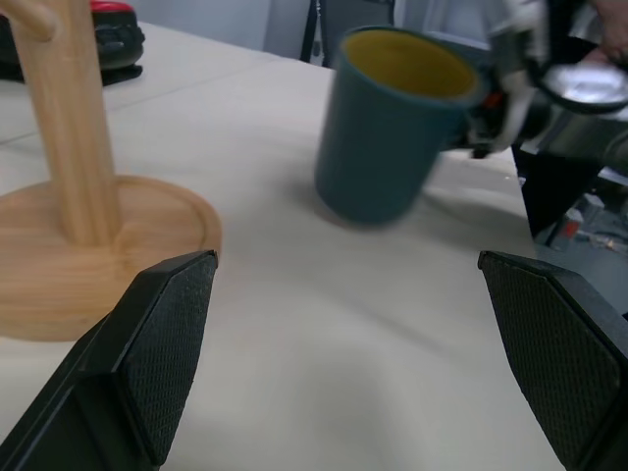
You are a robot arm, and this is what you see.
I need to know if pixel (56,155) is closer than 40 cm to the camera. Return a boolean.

True

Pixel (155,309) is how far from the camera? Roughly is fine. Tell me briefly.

7 cm or so.

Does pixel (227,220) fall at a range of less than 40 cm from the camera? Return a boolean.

True

